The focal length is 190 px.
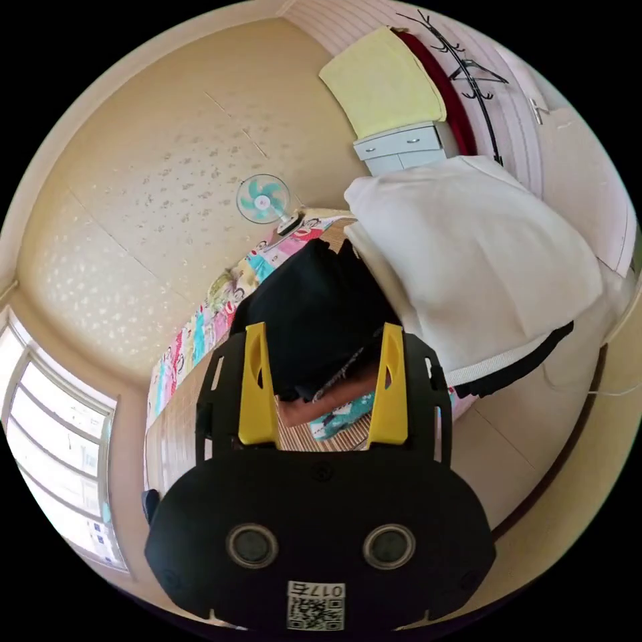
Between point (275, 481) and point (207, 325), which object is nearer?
point (275, 481)

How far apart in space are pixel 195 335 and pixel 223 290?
1.140 feet

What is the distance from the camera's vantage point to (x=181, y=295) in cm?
120.6

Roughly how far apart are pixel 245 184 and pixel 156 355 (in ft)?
5.277

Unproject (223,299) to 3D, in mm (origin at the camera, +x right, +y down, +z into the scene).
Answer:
(-598, -169, 1036)

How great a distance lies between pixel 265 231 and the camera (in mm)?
1257

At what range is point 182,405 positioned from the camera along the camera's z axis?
0.724 meters

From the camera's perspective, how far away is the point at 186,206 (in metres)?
0.920

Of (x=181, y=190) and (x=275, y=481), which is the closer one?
(x=275, y=481)

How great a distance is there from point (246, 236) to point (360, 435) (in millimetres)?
1404

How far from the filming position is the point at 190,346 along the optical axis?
1.023 m

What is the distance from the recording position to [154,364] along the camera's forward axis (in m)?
1.354

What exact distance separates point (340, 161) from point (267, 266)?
101.7 cm

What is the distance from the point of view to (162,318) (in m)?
1.212

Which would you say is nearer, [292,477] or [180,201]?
[292,477]

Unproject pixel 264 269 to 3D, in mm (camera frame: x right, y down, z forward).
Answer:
(-309, -308, 951)

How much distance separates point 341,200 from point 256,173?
662 millimetres

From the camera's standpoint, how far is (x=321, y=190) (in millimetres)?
1167

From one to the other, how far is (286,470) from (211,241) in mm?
1489

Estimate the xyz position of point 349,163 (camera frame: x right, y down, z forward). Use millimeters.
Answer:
(210, -1254, 1107)

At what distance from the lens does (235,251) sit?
1242 mm
